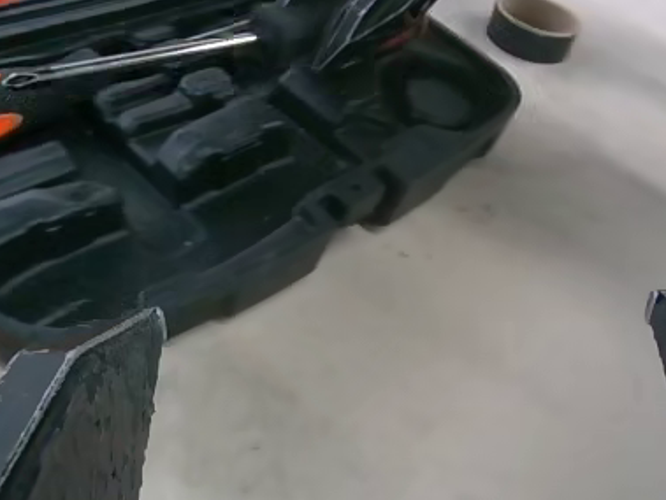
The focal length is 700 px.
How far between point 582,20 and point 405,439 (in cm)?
32.0

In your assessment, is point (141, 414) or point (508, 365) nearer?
point (141, 414)

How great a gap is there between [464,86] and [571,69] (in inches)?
3.93

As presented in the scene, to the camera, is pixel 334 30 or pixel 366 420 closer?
pixel 366 420

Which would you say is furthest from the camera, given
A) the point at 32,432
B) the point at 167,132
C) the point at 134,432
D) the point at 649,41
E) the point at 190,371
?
the point at 649,41

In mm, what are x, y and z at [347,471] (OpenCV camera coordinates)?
(4, 61, 189)

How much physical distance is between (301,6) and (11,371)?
24.9 cm

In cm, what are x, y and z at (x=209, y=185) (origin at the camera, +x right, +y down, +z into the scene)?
(-4.2, -2.2, 24.2)

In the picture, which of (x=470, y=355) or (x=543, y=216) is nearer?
(x=470, y=355)

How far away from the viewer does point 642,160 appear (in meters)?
0.331

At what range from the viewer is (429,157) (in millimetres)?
267

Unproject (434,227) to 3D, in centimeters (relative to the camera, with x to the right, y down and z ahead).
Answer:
(3.9, -0.9, 26.7)

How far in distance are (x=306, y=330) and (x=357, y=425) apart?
1.42 inches

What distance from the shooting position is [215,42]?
28.5 centimetres

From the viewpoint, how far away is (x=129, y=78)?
0.267 metres

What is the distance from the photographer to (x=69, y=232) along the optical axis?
20.4 cm

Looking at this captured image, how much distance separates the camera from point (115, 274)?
0.677 feet

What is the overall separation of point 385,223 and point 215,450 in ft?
0.364

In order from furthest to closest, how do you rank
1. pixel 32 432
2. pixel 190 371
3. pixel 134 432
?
pixel 190 371 → pixel 134 432 → pixel 32 432

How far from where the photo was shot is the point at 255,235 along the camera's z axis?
0.232 m

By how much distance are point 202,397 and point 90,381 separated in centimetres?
12.5

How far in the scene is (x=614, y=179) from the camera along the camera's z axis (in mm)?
316

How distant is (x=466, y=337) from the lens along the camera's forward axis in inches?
9.12
